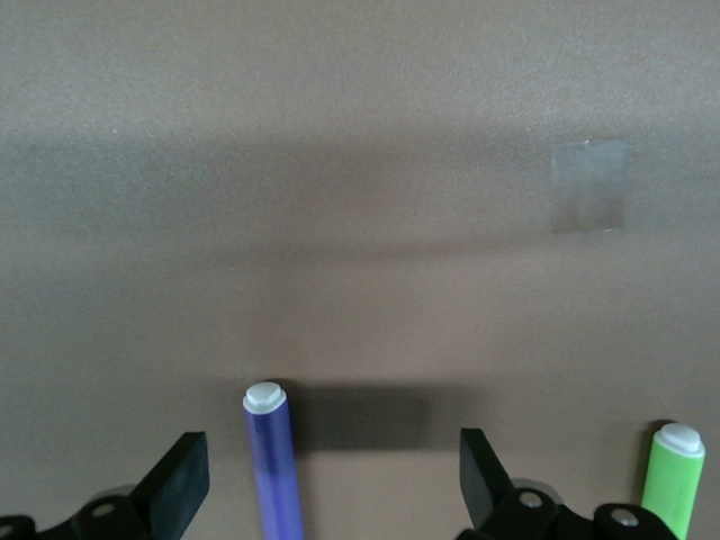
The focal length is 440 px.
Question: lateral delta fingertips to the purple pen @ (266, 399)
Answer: 1.0 in left

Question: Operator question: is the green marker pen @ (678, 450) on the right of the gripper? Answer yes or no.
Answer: yes

